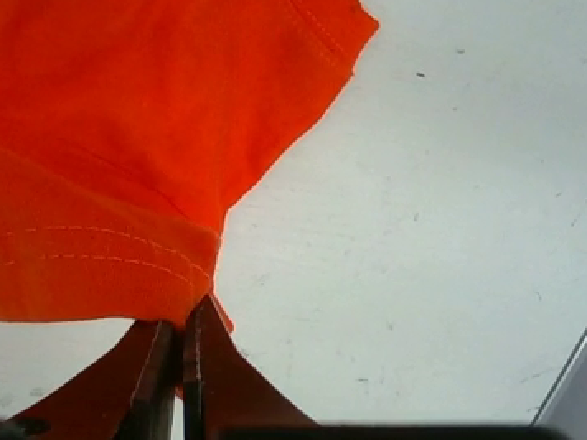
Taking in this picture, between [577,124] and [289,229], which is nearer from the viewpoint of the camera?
[289,229]

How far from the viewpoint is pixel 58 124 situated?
241 millimetres

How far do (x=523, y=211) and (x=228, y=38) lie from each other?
201 millimetres

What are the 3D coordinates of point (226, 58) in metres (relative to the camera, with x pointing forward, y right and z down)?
(0.260, -0.027, -0.065)

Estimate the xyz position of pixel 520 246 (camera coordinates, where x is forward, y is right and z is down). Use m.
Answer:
(0.383, 0.127, 0.015)

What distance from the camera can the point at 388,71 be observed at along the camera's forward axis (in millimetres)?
302

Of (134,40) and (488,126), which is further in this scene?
(488,126)

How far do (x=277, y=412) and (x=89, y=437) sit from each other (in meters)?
0.024

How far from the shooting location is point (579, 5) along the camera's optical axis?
1.077ft

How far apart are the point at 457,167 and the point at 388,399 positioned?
0.148 meters

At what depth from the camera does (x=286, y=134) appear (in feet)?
0.933

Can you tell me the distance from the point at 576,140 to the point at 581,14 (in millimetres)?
67

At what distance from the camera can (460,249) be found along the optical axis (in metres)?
0.366

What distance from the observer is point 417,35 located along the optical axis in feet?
0.985

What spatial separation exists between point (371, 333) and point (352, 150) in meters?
0.112

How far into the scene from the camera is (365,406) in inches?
15.40

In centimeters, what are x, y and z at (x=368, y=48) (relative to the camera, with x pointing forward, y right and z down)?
(29.3, 3.2, -7.6)

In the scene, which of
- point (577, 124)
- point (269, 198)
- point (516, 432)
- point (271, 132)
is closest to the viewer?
point (516, 432)

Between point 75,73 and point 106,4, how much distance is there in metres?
0.028

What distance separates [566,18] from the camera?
0.329 metres

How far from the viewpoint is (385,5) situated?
28.8cm

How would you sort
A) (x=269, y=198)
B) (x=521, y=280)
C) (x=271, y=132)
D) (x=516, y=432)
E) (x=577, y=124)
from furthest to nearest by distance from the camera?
(x=521, y=280), (x=577, y=124), (x=269, y=198), (x=271, y=132), (x=516, y=432)

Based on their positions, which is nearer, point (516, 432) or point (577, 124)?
point (516, 432)
